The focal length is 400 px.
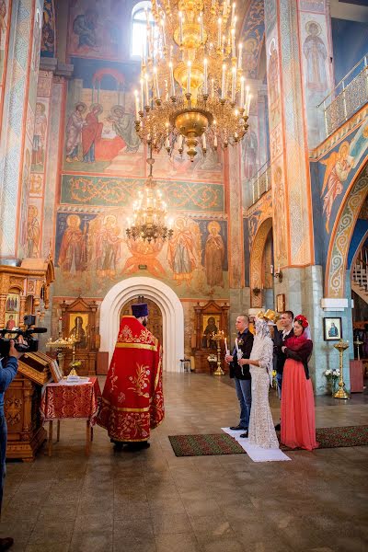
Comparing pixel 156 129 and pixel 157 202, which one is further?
pixel 157 202

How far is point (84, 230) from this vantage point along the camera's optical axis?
15328mm

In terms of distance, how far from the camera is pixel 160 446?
5.00 meters

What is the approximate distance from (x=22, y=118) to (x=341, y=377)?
9274 mm

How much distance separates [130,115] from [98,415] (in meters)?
14.7

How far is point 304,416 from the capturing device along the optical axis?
15.9ft

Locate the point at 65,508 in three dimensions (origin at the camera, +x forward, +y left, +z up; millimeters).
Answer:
(3168, 942, -1852)

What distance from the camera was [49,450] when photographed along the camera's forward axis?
4.59 m

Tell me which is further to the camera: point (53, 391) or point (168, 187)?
point (168, 187)

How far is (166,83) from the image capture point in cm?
730

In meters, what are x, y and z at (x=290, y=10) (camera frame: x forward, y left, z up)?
(10.83, -2.90, 7.23)

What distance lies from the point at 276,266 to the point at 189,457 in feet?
22.7

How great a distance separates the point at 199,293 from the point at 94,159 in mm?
6891

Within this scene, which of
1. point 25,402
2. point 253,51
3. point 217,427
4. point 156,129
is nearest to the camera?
point 25,402

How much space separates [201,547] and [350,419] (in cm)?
484

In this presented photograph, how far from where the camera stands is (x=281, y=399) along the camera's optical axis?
5.12 metres

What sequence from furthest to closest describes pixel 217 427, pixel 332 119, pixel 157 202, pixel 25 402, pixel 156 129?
1. pixel 157 202
2. pixel 332 119
3. pixel 156 129
4. pixel 217 427
5. pixel 25 402

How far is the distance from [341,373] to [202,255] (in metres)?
8.22

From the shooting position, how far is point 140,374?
4.84 meters

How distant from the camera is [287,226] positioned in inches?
394

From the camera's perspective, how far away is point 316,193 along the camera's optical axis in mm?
9789

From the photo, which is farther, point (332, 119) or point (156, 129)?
point (332, 119)

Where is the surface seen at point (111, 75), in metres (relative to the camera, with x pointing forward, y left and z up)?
(17.03, 3.10, 8.58)
